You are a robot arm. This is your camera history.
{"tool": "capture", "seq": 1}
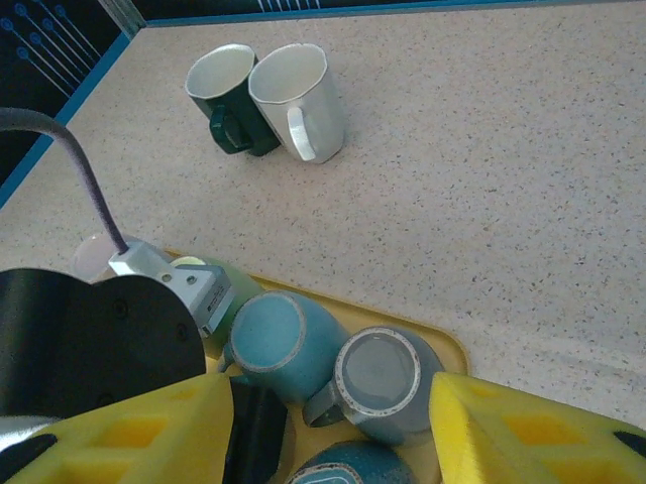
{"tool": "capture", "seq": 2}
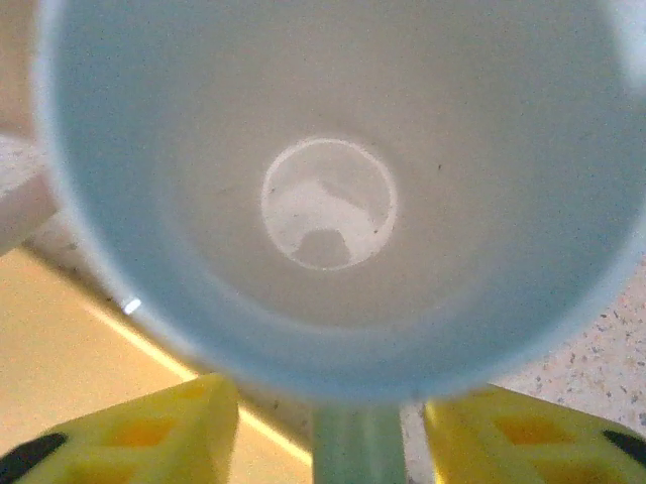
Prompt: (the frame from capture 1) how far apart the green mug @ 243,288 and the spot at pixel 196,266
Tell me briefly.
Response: 3.5 in

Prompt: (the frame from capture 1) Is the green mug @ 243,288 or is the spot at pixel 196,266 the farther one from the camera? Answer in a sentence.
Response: The green mug @ 243,288 is further away.

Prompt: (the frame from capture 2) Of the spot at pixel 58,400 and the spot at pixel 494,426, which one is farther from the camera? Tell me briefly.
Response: Probably the spot at pixel 58,400.

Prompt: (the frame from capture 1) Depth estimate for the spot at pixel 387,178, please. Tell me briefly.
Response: About 16.9 in from the camera.

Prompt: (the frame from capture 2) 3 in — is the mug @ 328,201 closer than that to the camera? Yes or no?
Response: No.

